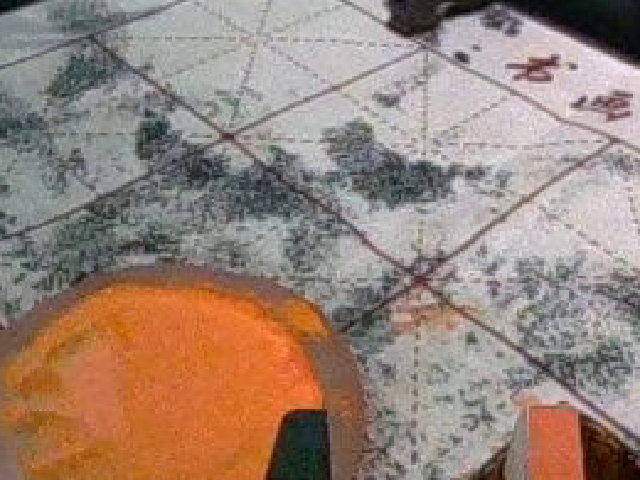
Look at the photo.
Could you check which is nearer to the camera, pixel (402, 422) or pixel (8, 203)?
pixel (402, 422)
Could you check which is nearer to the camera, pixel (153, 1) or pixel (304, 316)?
pixel (304, 316)
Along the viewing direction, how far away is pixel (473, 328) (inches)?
approx. 10.9 inches
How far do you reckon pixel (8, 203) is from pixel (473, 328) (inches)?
approx. 6.2 inches
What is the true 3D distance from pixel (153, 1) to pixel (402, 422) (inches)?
approx. 10.0 inches
